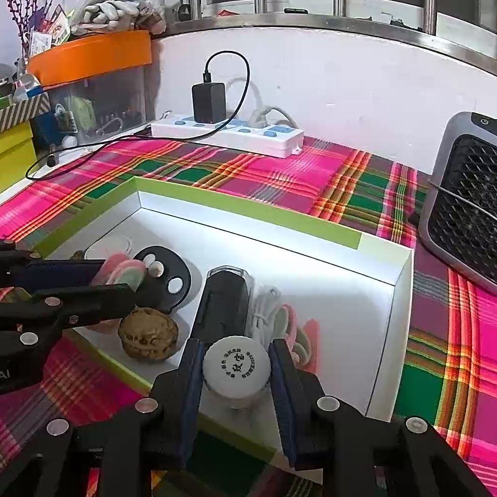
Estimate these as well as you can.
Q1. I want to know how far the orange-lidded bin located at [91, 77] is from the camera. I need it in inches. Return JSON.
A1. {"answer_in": 15.5}

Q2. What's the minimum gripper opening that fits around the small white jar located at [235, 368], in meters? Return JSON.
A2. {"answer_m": 0.026}

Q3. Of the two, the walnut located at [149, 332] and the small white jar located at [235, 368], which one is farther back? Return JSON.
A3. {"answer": "walnut"}

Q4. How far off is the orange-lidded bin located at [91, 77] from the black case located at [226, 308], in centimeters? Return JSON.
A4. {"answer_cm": 50.3}

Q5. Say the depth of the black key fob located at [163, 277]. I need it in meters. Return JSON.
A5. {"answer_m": 0.180}

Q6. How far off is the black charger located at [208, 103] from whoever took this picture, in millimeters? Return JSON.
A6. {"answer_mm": 400}

